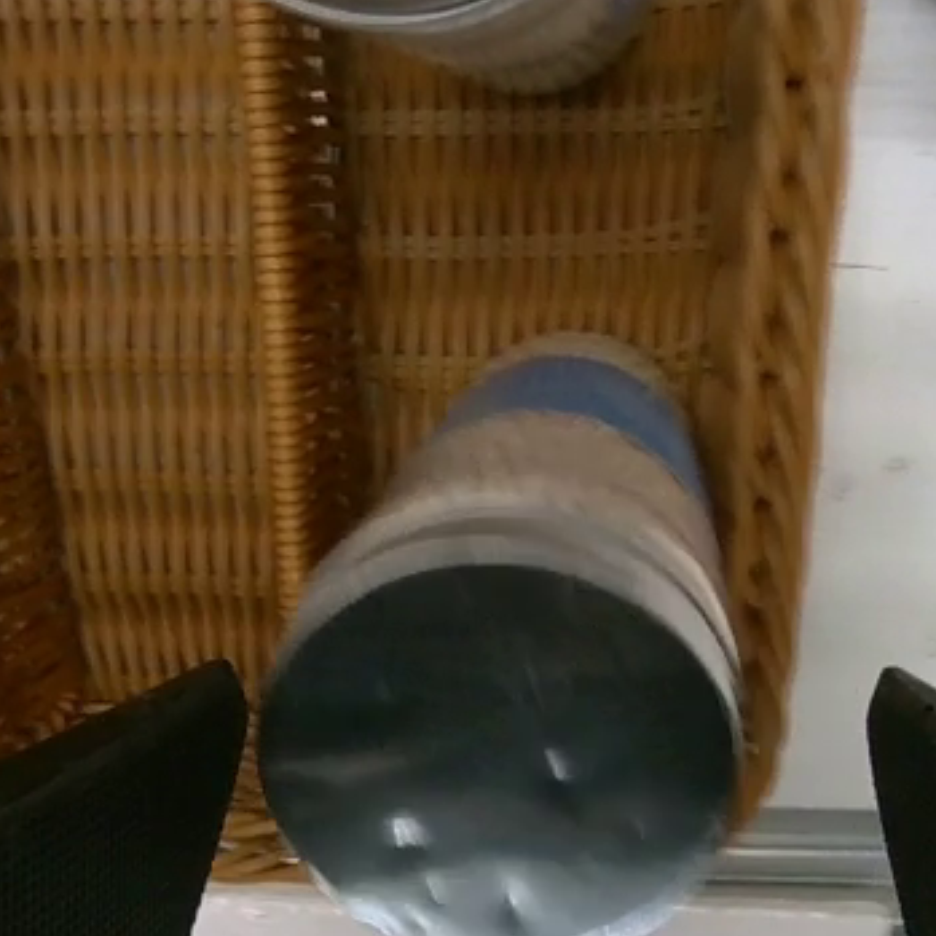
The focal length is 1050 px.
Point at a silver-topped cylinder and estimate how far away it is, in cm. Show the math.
Location: (500, 733)
Opposite edges: (285, 650), (736, 650)
Size in the image = 736 - 285 = 451 px
Actual size ≈ 5.2 cm
Depth = focal length * actual size / size in the image = 1050 * 5.2 / 451 = 12.1 cm
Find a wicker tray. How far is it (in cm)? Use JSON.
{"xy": [124, 258], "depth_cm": 24.6}
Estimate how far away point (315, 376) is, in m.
0.216
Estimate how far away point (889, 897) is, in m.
0.325
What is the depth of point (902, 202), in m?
0.247
